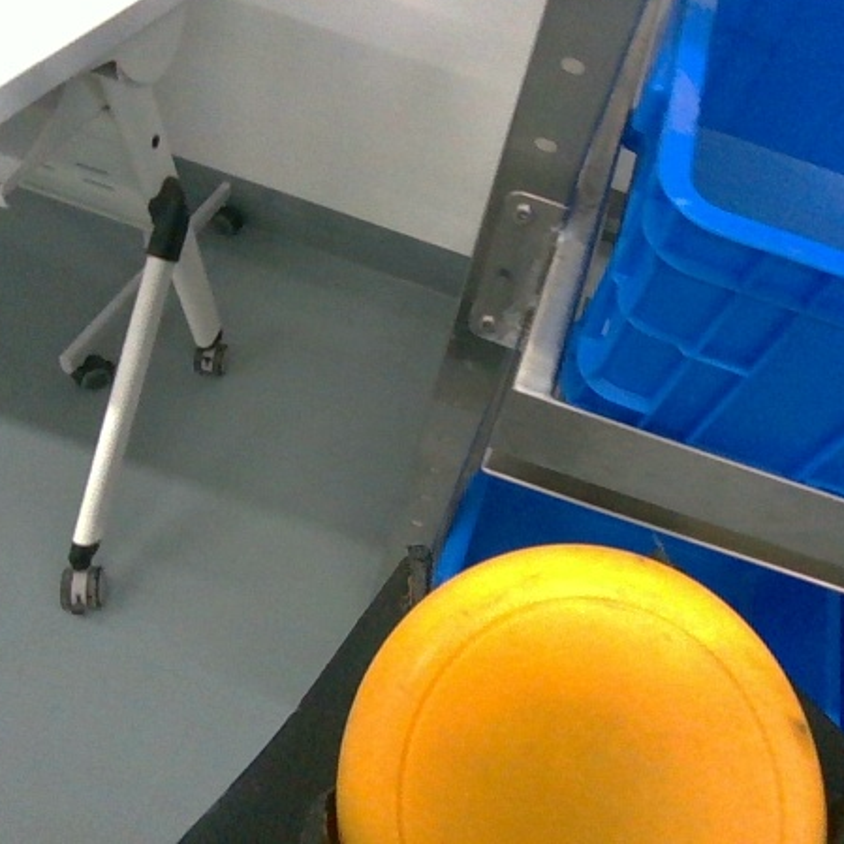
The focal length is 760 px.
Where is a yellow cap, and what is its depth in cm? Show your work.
Location: (572, 694)
Edge pixels: (358, 694), (794, 694)
Apparent size = 794 - 358 = 436 px
True size ≈ 4.0 cm
Distance from the camera = focal length × true size / apparent size = 760 × 4.0 / 436 = 7.0 cm
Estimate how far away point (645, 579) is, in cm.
6.8
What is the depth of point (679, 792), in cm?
6.2
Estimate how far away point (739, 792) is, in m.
0.064
